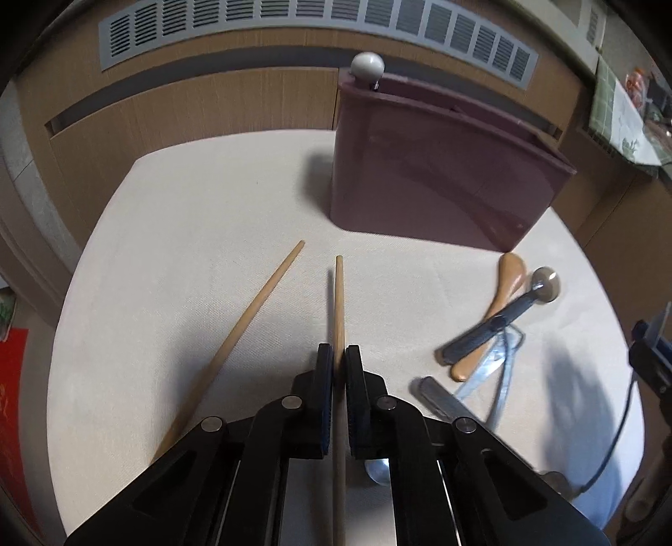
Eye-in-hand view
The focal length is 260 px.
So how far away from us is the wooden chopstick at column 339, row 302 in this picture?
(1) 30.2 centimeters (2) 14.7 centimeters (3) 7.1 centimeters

2

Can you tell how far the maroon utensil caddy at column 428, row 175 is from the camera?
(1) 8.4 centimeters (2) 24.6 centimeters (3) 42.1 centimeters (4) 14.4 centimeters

4

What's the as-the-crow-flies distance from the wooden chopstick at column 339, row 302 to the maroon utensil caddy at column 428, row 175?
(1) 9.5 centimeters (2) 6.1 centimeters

1

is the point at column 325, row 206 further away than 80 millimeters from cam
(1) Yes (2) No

1

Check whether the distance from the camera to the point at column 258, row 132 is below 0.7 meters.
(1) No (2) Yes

2

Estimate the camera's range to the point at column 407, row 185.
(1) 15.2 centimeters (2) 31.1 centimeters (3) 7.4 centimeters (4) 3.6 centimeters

1

